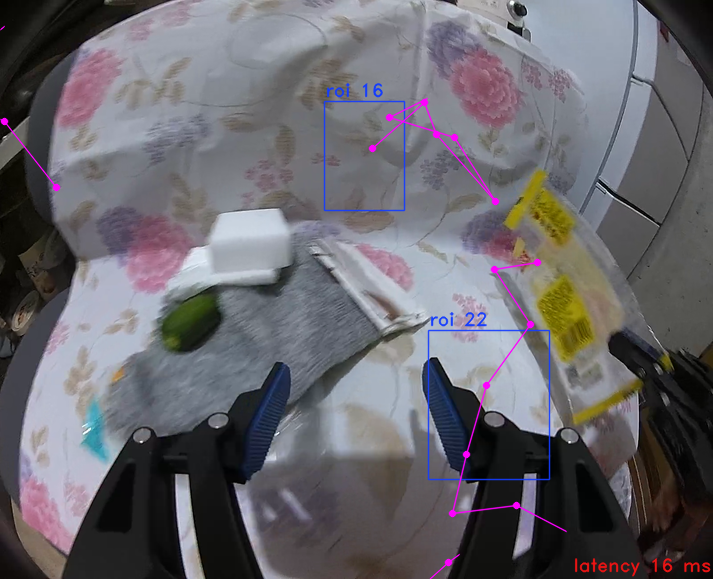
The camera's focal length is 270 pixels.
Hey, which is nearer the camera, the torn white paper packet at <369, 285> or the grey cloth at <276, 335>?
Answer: the grey cloth
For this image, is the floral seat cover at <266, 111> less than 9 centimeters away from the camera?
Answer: no
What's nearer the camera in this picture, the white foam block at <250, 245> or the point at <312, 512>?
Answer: the point at <312, 512>
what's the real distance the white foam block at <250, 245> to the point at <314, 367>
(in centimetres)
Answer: ~11.1 centimeters
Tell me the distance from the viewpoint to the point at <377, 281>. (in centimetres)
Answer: ~25.9 centimeters
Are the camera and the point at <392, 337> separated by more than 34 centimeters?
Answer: no
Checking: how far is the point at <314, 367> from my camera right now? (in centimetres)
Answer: ~16.0 centimeters
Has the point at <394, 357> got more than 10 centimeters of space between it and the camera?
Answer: yes
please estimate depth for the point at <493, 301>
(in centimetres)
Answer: ~29.6 centimeters
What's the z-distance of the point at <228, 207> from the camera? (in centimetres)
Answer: ~26.4 centimeters
